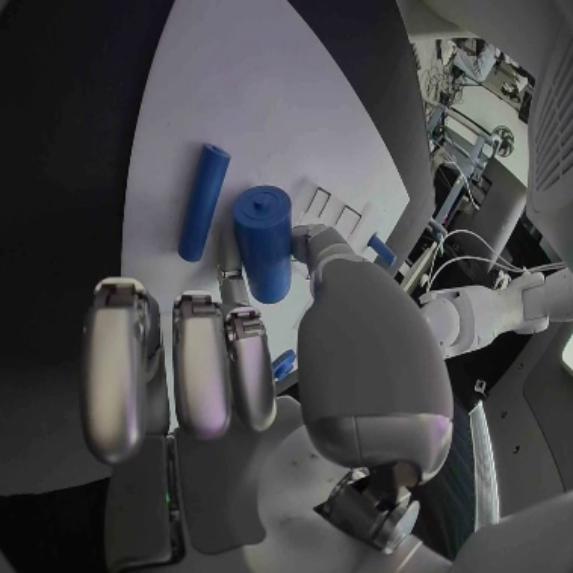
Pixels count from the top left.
(1) Depth estimate for the surface at (351, 191), please.
[A] 3.4 inches [B] 7.4 inches [C] 0.7 inches [D] 1.5 inches
Solution: B
(2) Depth estimate for the surface at (281, 306), please.
[A] 9.0 inches [B] 14.6 inches [C] 5.6 inches [D] 3.4 inches
Solution: A
(3) Depth estimate for the surface at (328, 156), please.
[A] 1.7 inches [B] 5.7 inches [C] 0.9 inches [D] 3.1 inches
Solution: B
(4) Depth estimate for the surface at (387, 197), please.
[A] 4.6 inches [B] 1.0 inches [C] 2.1 inches [D] 9.9 inches
Solution: D
(5) Depth estimate for the surface at (349, 142), please.
[A] 5.9 inches [B] 0.8 inches [C] 3.0 inches [D] 1.6 inches
Solution: A
(6) Depth estimate for the surface at (254, 138), please.
[A] 4.0 inches [B] 14.4 inches [C] 6.1 inches [D] 9.4 inches
Solution: A
